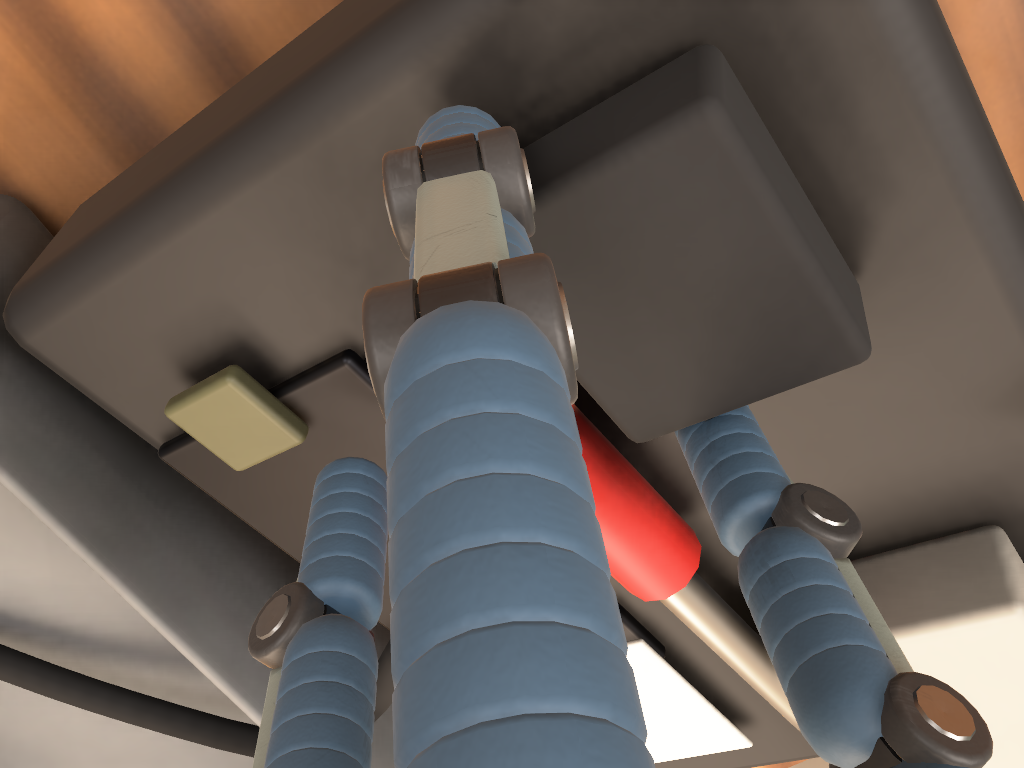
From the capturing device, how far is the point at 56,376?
25.5 cm

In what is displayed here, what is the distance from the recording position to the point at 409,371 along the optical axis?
76 mm

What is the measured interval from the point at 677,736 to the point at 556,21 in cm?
23.6

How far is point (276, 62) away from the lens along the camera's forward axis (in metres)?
0.202

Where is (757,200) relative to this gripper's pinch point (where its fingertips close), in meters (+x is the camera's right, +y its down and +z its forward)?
(0.037, -0.030, -0.031)

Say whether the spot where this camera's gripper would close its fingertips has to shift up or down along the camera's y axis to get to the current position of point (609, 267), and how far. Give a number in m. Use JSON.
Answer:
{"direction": "up", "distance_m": 0.021}

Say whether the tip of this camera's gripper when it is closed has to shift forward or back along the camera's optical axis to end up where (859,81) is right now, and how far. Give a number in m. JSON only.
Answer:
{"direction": "back", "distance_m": 0.024}

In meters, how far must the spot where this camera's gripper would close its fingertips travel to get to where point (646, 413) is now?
0.026

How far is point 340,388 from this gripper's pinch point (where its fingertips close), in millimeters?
54

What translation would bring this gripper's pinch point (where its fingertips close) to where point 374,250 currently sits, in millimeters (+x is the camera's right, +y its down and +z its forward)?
(-28, -29, 14)

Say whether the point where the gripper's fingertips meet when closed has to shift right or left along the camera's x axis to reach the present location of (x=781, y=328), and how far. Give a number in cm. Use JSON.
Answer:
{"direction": "right", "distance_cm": 4.6}

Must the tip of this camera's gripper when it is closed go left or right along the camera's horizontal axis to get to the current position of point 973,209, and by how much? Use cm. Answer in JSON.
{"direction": "right", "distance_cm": 8.1}

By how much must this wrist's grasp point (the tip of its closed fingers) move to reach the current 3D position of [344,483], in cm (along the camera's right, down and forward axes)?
(-3.4, 1.8, 1.1)

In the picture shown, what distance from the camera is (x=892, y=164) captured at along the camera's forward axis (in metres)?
0.161

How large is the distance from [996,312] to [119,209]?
0.181m

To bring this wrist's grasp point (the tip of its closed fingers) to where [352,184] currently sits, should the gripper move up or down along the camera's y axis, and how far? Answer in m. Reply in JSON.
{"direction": "up", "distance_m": 0.040}

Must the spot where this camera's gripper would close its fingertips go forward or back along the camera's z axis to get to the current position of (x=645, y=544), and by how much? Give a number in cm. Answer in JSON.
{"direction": "forward", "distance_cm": 3.7}

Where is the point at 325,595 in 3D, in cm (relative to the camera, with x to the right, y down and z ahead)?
(-3.3, 3.7, 16.5)

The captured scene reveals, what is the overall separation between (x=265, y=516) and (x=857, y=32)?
0.604 feet

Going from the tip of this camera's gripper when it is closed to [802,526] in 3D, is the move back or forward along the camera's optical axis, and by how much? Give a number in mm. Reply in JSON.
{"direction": "back", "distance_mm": 20}
